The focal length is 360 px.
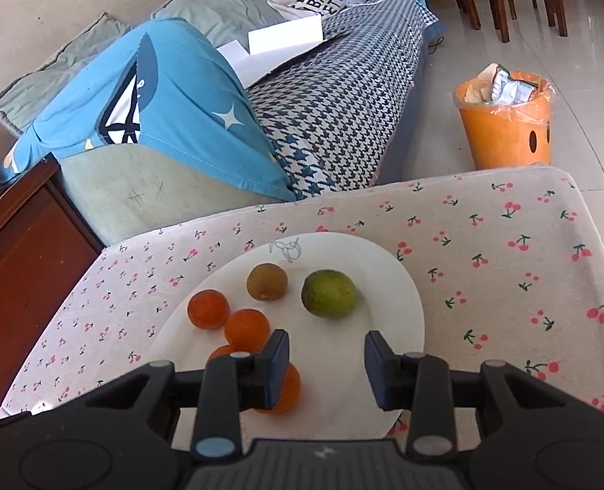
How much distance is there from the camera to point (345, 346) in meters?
0.209

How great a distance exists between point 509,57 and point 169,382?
5.872ft

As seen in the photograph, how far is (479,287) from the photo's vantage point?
20.3 cm

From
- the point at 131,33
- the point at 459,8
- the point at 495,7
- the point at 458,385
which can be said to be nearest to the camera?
the point at 458,385

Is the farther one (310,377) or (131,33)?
(131,33)

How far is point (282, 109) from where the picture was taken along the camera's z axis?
0.471 meters

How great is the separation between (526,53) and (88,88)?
5.715 ft

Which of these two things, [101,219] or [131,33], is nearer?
[131,33]

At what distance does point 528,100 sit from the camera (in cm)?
50.4

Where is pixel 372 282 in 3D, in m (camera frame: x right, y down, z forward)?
(0.044, 0.024, 0.228)

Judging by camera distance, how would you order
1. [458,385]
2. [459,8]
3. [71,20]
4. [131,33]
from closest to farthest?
[458,385] → [131,33] → [71,20] → [459,8]

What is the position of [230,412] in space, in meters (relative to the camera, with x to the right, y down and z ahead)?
(-0.015, 0.033, 0.068)

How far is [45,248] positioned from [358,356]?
0.462 metres

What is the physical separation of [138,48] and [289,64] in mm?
455

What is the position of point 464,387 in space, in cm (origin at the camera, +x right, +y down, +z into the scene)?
(4.1, 3.6, 8.2)

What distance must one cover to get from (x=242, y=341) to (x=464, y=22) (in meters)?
2.625

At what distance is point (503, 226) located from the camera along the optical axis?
0.227 m

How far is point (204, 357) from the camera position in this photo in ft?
0.825

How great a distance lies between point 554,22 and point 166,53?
226.5 centimetres

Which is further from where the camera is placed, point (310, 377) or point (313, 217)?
point (313, 217)

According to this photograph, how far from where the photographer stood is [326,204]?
33.4 cm

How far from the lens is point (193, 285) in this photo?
33.8cm

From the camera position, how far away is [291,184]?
0.413 meters
